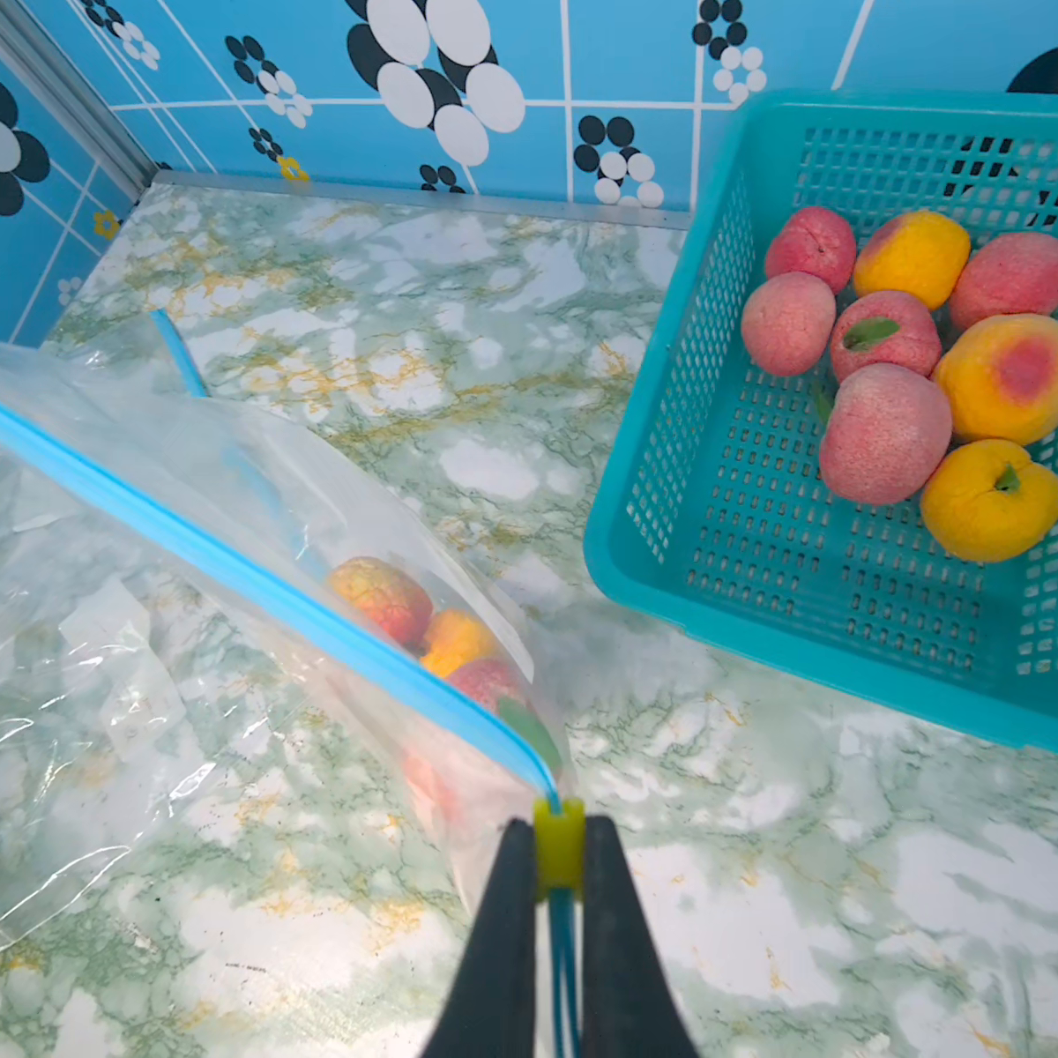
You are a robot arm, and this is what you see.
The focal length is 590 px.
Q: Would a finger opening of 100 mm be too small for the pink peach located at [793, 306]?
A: nope
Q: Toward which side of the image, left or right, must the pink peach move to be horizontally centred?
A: left
